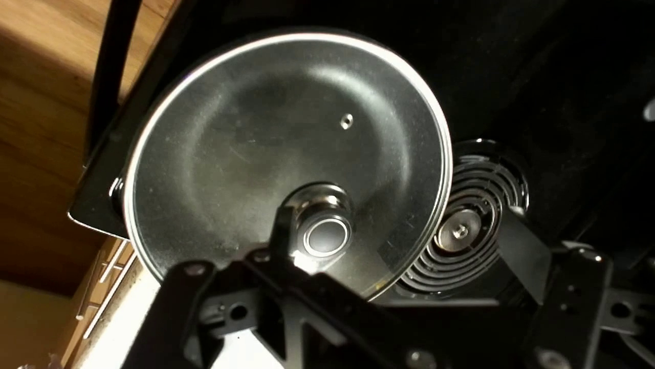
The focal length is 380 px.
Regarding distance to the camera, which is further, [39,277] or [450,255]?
[39,277]

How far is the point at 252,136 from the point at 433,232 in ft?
0.643

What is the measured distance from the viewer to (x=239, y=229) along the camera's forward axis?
1.205ft

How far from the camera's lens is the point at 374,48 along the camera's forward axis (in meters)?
0.270

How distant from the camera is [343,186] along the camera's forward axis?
385 mm

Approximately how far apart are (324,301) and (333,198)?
0.613 ft

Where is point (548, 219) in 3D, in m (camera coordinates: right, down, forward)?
(0.303, 0.047, 0.518)

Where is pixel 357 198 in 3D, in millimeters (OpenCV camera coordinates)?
(30, 13, 393)

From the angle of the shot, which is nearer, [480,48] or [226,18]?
[226,18]

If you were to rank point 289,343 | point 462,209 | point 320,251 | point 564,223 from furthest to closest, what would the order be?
point 564,223 → point 462,209 → point 320,251 → point 289,343

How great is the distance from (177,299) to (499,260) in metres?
0.499

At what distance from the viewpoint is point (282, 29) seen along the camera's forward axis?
0.250m

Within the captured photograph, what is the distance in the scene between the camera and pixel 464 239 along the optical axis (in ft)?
1.541

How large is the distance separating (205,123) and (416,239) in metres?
0.228

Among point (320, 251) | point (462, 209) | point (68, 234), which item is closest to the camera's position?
point (320, 251)

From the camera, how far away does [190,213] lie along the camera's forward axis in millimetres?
329

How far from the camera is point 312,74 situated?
309 mm

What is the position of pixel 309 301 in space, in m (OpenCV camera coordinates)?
(-0.005, 0.027, 0.089)

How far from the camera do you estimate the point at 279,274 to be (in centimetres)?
10.8

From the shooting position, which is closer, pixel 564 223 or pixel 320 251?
pixel 320 251

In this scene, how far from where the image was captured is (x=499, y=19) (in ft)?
1.210

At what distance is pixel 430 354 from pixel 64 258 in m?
1.437

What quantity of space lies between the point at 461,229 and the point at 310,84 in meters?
0.269
